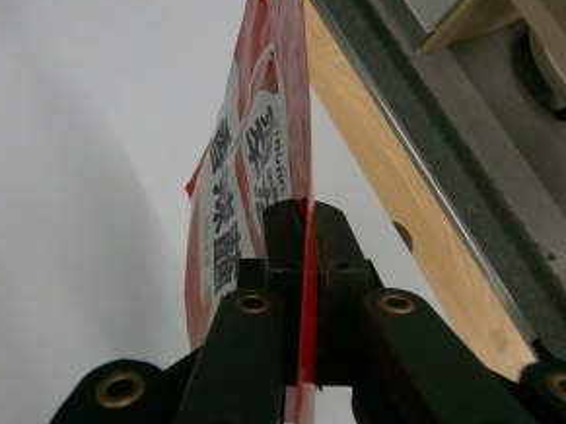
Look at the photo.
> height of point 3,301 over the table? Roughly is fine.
It's 0 cm up.
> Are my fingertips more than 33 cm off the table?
no
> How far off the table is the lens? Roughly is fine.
The camera is at 35 cm.
